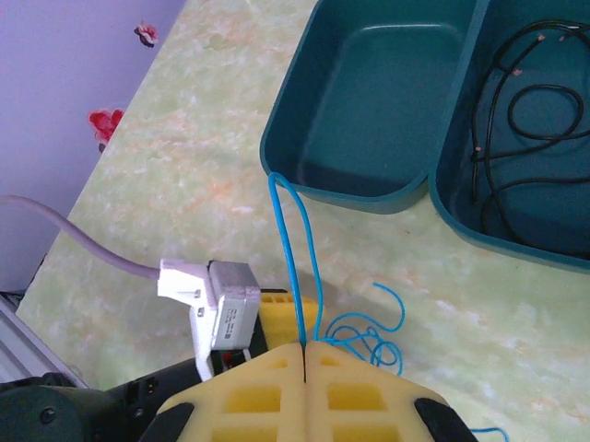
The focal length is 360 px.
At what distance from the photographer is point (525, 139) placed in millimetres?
309

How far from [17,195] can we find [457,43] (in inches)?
25.09

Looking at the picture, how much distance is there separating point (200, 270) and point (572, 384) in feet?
0.886

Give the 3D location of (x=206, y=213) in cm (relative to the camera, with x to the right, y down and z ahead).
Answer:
(-11.1, -1.0, 43.5)

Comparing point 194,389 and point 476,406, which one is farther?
point 476,406

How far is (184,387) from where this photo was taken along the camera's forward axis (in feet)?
0.741

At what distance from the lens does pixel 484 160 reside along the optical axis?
310 millimetres

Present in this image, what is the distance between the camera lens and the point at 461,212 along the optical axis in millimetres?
310

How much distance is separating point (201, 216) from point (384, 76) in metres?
0.264

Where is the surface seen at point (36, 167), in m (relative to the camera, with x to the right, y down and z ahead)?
(-0.410, -0.086, 0.557)

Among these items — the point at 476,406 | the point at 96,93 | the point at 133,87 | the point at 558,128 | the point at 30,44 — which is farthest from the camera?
the point at 133,87

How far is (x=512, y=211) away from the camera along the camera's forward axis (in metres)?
0.297

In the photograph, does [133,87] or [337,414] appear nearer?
[337,414]

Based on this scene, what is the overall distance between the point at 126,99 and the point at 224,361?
23.05 inches

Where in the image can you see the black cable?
(525, 120)

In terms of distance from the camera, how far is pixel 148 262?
44.8 cm

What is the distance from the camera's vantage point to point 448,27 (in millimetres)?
366

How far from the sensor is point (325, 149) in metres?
0.389
